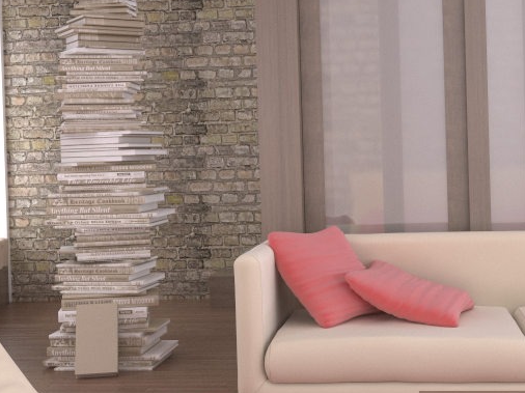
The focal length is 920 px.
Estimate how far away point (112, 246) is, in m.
5.241
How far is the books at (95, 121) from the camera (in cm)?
525.1
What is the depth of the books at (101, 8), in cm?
525.6
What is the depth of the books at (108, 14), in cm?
526.0
